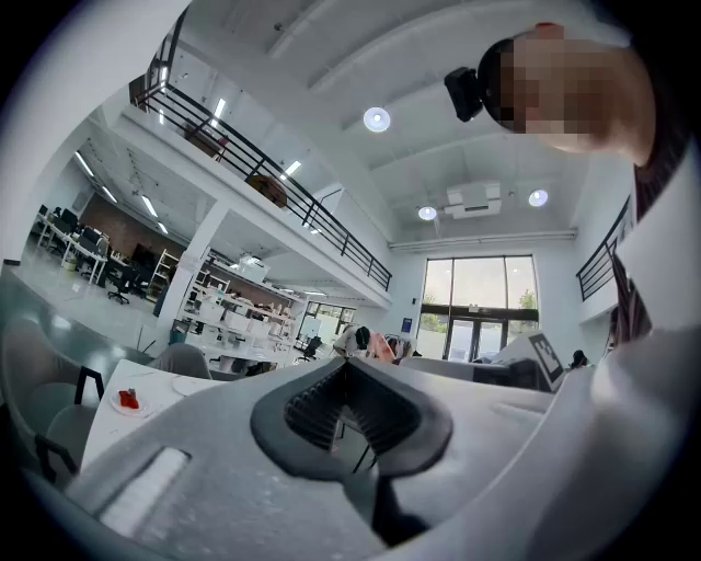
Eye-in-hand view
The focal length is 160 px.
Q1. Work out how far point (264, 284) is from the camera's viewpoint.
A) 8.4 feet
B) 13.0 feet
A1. A

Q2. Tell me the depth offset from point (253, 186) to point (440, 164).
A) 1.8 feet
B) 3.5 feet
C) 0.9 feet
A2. B

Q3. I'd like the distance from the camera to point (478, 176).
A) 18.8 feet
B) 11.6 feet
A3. B

